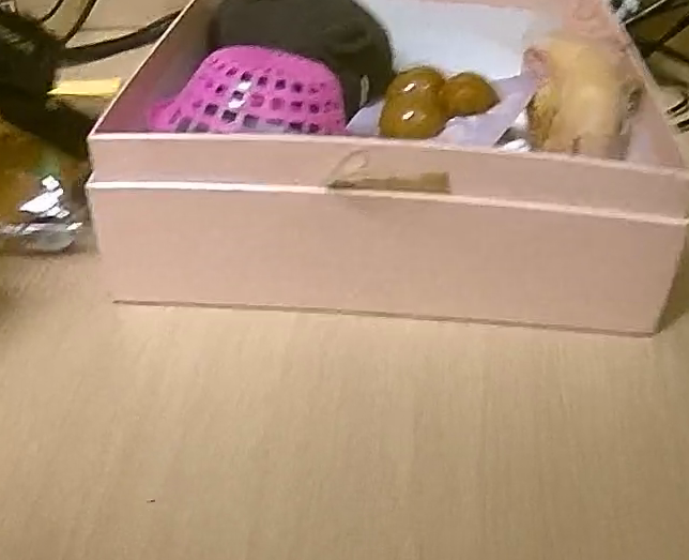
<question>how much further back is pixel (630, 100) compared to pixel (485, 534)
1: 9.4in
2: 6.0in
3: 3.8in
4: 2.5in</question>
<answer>3: 3.8in</answer>
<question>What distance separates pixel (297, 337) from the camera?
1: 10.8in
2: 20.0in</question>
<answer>1: 10.8in</answer>
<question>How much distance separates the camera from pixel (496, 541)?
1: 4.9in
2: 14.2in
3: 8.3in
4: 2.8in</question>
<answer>3: 8.3in</answer>
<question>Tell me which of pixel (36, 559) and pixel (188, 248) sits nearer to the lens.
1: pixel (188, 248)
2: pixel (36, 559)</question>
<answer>2: pixel (36, 559)</answer>
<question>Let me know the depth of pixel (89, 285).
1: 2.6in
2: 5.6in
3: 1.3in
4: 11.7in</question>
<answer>4: 11.7in</answer>
